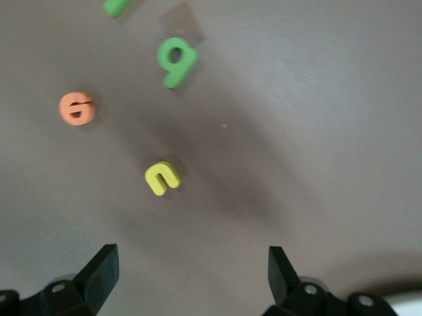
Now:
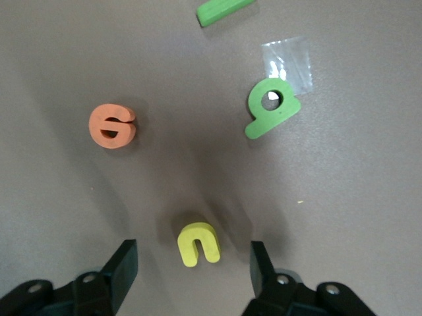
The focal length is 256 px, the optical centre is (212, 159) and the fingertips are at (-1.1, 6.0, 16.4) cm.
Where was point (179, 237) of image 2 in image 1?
[146, 175]
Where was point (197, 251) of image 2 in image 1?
[162, 182]
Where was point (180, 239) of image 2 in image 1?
[147, 176]
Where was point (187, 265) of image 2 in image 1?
[158, 194]
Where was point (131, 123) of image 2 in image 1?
[89, 103]
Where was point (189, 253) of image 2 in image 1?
[156, 185]
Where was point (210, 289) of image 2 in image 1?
[182, 209]
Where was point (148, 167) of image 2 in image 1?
[111, 132]
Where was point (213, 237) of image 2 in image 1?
[170, 169]
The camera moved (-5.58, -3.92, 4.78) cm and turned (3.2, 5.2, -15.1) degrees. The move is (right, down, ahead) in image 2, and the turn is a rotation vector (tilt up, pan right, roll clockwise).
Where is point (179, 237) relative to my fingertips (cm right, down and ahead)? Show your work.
In image 1: (146, 175)
Lens distortion: small
Corrected for the turn = (146, 175) rotated by (-3.2, -5.2, 15.1) degrees = (117, 168)
Shift in y = 168 − 237 = -69 px
Pixels from centre = 168 − 159 = 9 px
Depth = (focal length × move down − pixels from centre × move ahead) / shift = (256 × (-3.92) − 9 × 4.78) / (-69) = (-1003.52 − 43.02) / (-69) = -1046.54 / (-69) = 15.2 cm
Right of the camera = (x − centre x) × depth / focal length = (179 − 212) × 15.2 / 256 = -2.0 cm
Down from the camera = (y − centre y) × depth / focal length = (237 − 159) × 15.2 / 256 = 4.6 cm
Offset = (right, down, depth) − fingertips = (-2.0, 4.6, 15.2) − (-1.1, 6.0, 16.4) = (-0.9, -1.4, -1.2) cm
Would closing now pinch that exact spot? maybe
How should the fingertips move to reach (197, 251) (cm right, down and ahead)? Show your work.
In image 1: (162, 182)
Lens distortion: small
Corrected for the turn = (162, 182) rotated by (-3.2, -5.2, 15.1) degrees = (131, 180)
Shift in y = 180 − 251 = -71 px
Pixels from centre = 180 − 159 = 21 px
Depth = (focal length × move down − pixels from centre × move ahead) / shift = (256 × (-3.92) − 21 × 4.78) / (-71) = (-1003.52 − 100.38) / (-71) = -1103.9 / (-71) = 15.5 cm
Right of the camera = (x − centre x) × depth / focal length = (197 − 212) × 15.5 / 256 = -0.9 cm
Down from the camera = (y − centre y) × depth / focal length = (251 − 159) × 15.5 / 256 = 5.6 cm
Offset = (right, down, depth) − fingertips = (-0.9, 5.6, 15.5) − (-1.1, 6.0, 16.4) = (0.2, -0.4, -0.9) cm
Would closing now pinch that exact spot? yes
